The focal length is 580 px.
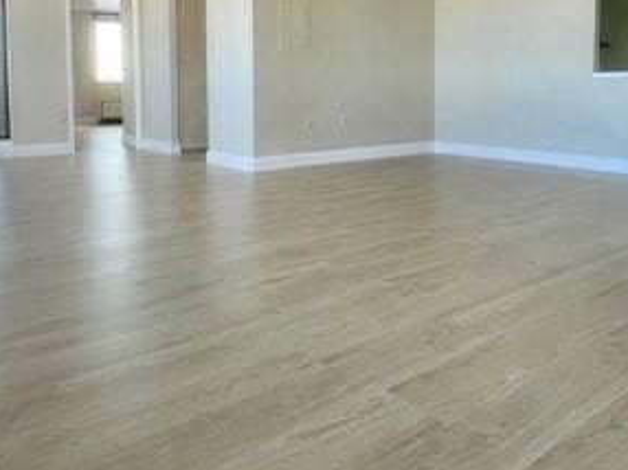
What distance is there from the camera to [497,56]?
20.6 ft

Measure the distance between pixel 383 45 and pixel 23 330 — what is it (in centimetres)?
527

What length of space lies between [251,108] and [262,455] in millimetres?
4390

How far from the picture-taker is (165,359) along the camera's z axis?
188 centimetres

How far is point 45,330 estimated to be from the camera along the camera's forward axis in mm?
2050

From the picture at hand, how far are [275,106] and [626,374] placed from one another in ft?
14.1

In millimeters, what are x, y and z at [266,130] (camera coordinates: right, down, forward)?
(-476, -1052, 5591)

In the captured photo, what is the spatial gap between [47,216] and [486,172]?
387 centimetres

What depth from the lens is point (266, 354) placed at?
1.92 m

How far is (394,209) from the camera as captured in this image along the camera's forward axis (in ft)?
13.1

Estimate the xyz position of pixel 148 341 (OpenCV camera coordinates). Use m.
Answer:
(-0.55, 0.33, 1.99)

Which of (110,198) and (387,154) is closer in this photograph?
(110,198)

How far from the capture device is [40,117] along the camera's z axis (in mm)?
6783

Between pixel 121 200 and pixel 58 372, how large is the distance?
263 centimetres

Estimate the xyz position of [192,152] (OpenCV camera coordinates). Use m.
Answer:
(-1.53, -1.07, 7.11)

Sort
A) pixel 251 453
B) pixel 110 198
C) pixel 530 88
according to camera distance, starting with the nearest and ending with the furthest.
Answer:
pixel 251 453
pixel 110 198
pixel 530 88

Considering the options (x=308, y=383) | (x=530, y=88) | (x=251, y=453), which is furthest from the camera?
(x=530, y=88)

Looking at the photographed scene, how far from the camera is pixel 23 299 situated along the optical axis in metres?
2.32

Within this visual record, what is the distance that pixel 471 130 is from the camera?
266 inches

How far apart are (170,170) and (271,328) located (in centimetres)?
393

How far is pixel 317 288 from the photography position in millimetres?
2492

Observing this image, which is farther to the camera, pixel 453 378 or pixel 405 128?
pixel 405 128
